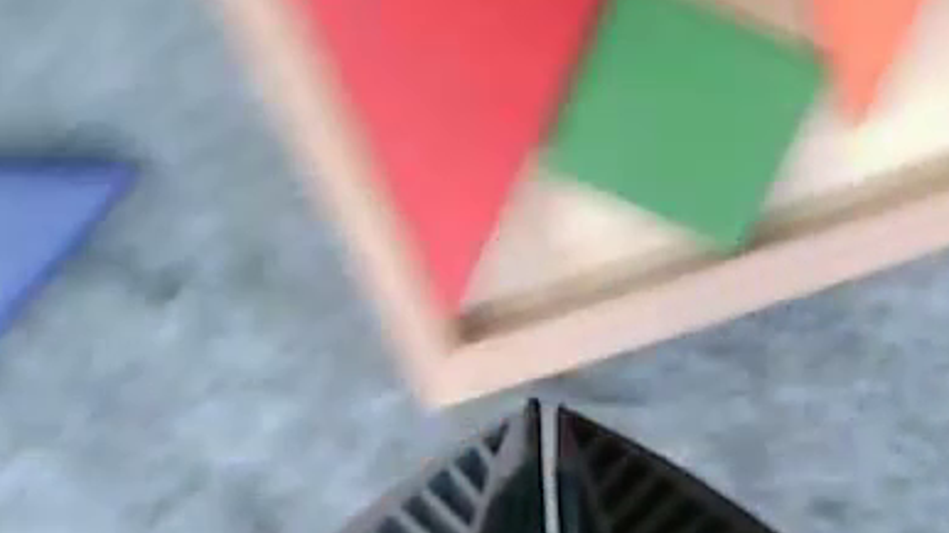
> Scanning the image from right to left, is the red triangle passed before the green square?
no
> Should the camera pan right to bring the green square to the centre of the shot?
yes
